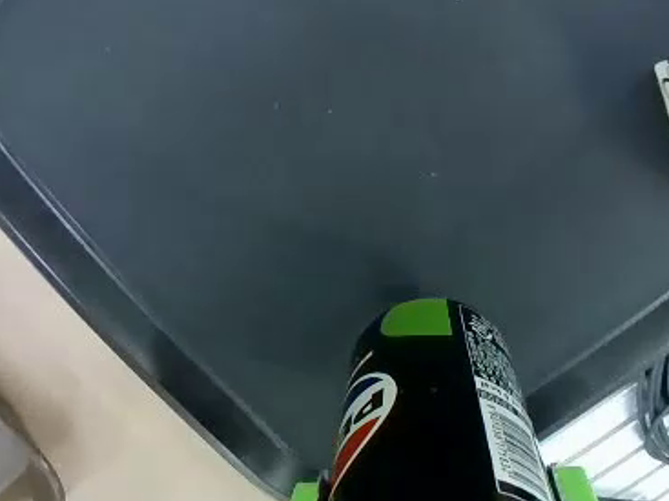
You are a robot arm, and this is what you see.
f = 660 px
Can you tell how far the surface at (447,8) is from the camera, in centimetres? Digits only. 20.1
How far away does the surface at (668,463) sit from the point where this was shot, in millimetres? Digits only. 441
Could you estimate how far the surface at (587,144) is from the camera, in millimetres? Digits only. 217
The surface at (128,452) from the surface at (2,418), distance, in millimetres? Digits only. 55
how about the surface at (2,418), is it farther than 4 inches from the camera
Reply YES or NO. YES
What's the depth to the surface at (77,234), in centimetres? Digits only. 22.1
